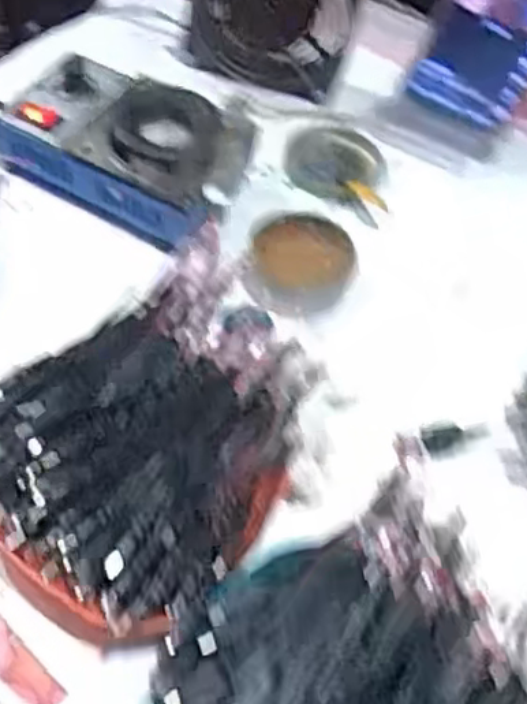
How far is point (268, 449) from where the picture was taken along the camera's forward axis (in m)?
0.44

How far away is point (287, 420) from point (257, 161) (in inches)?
8.65

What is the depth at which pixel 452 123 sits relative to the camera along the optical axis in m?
0.65

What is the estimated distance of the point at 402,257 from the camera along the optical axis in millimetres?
573

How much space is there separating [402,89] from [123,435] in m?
0.37

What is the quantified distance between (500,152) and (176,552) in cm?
39.1

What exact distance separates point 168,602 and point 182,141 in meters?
0.27

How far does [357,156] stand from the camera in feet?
2.02

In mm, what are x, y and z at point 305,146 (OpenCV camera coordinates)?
(28, -145, 619)

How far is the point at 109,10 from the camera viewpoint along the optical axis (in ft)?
2.19

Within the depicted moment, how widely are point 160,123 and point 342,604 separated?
11.57 inches

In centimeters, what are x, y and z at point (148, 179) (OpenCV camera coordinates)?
(-7.0, -10.5, 52.5)

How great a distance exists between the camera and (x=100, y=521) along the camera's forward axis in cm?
39.1

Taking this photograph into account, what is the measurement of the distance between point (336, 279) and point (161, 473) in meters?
0.18

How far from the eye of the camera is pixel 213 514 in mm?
422

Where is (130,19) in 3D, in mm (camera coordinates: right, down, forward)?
(-102, -257, 654)

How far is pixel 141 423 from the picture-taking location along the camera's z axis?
0.42 meters

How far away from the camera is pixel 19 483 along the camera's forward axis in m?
0.39
